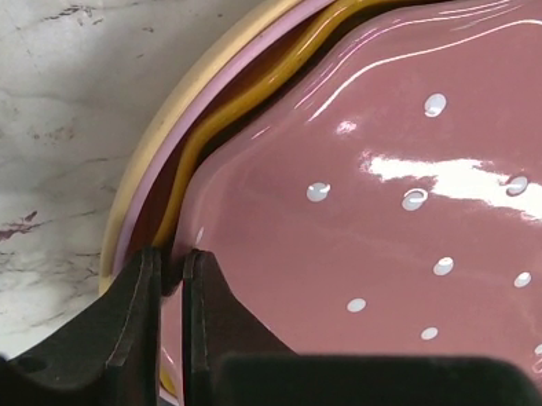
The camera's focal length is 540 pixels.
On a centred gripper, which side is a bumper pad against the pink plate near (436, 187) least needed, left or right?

left

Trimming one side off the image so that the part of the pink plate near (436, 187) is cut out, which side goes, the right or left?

right

